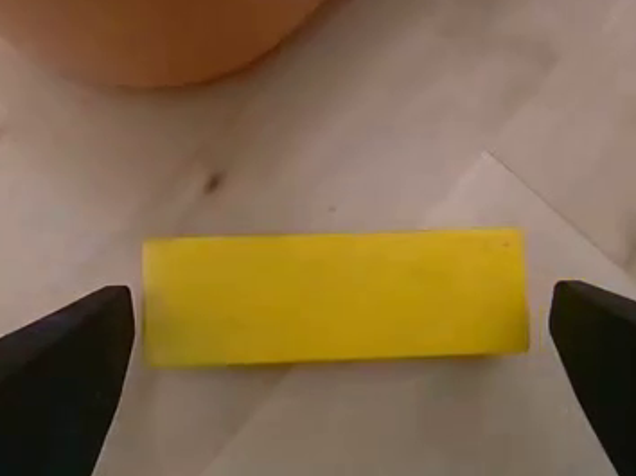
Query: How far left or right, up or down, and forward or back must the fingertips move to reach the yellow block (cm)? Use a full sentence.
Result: Measured from the fingertips in the gripper frame, the yellow block lies 0.1 cm left, 0.3 cm up and 0.3 cm forward.
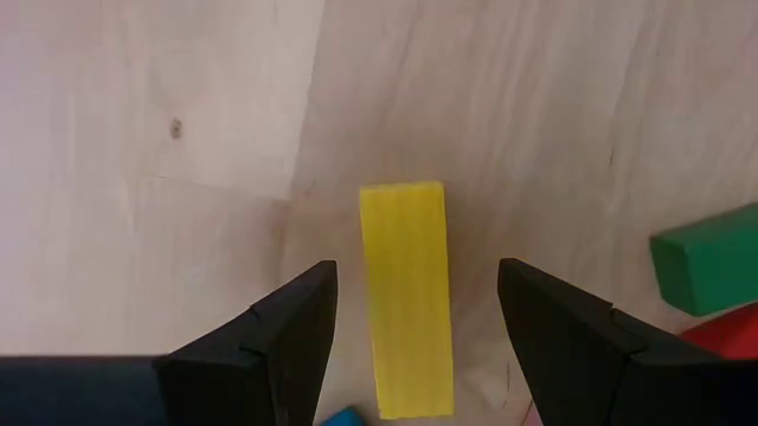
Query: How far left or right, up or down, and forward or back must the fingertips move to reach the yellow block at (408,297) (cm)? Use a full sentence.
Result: Measured from the fingertips in the gripper frame, the yellow block at (408,297) lies 0.3 cm left, 0.3 cm down and 0.3 cm back.
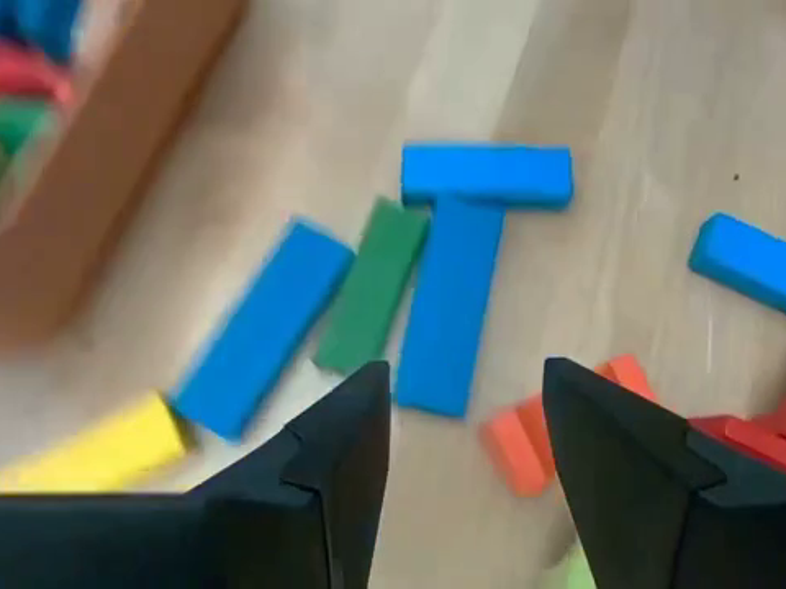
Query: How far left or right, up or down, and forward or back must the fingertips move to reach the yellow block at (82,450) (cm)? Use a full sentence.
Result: Measured from the fingertips in the gripper frame, the yellow block at (82,450) lies 13.5 cm left, 6.5 cm down and 6.9 cm forward.
